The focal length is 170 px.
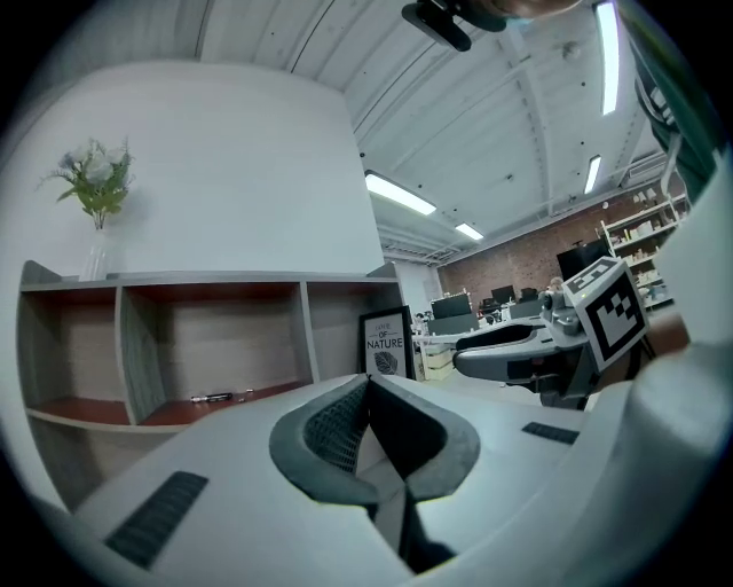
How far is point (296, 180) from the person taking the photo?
1.744 ft

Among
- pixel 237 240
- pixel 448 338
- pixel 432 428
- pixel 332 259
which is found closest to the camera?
pixel 432 428

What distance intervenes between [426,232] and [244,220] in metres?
4.23

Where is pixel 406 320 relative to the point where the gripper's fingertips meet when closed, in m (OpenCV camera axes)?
(0.094, 0.022, 0.340)

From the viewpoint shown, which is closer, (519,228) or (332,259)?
(332,259)

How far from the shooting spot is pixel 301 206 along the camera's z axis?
52.4 cm

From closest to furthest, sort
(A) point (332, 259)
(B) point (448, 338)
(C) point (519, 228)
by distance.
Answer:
(A) point (332, 259)
(B) point (448, 338)
(C) point (519, 228)

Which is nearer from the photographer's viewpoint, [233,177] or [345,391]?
[345,391]

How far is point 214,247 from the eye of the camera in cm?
34.5

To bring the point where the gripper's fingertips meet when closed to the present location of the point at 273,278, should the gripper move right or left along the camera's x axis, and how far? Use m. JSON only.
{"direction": "left", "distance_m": 0.184}

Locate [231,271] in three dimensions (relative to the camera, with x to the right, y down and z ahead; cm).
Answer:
(-33.7, -5.2, 36.4)

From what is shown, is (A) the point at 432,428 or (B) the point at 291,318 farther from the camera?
(B) the point at 291,318

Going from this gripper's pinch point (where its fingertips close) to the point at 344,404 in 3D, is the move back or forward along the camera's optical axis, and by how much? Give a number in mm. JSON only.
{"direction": "back", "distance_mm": 31}

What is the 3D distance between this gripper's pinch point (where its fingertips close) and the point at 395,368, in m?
0.36

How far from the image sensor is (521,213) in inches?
138.96

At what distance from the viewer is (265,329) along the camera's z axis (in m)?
0.38

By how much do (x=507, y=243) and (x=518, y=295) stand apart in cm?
159.2

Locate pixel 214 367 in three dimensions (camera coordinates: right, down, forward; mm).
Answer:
(-338, 167, 291)

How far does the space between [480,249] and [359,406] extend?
237.83 inches

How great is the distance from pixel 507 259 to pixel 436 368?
407.9 cm

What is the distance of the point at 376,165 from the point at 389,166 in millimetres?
200

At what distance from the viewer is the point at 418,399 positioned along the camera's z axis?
7.3cm

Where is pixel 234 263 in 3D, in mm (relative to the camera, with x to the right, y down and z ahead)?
(-337, -73, 371)

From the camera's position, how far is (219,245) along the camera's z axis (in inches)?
13.89

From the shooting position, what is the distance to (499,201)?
301.2 cm

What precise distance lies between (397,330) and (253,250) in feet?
1.46

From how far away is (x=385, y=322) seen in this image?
48.2 centimetres
